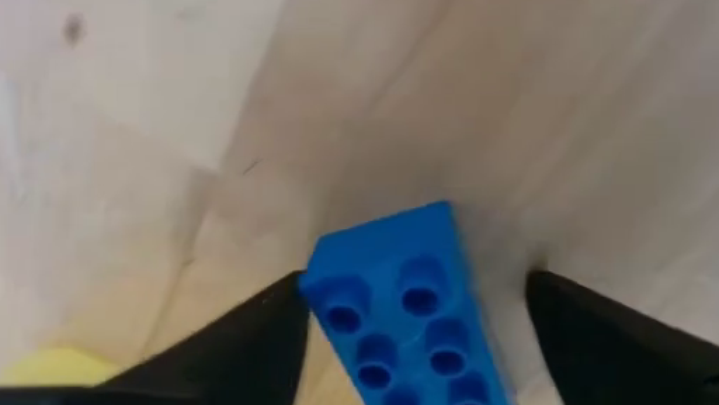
**what is distance of pixel <51, 350> to the camera
Answer in m. Use a full sentence.**
The distance between the lens and pixel <51, 350> is 0.136 m.

**I'm trying to figure out if pixel <556, 117> or pixel <190, 204> is closer to the camera. Which? Use a full sentence.**
Between pixel <556, 117> and pixel <190, 204>, the one more in the foreground is pixel <556, 117>.

**Tell me the distance from the viewpoint to pixel <292, 277>. Answer in m. Use a full sentence.**
The distance between the lens and pixel <292, 277> is 0.103 m.

